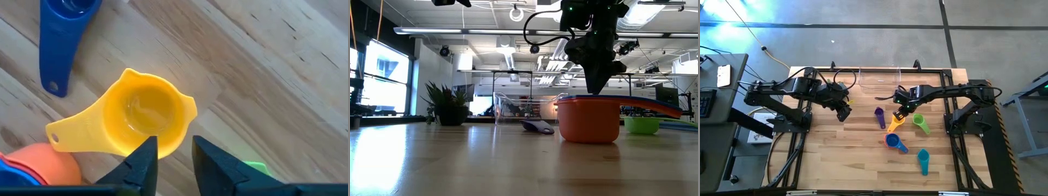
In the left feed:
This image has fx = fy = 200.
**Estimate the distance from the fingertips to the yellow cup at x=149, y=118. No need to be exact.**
Around 91 mm, I'd say.

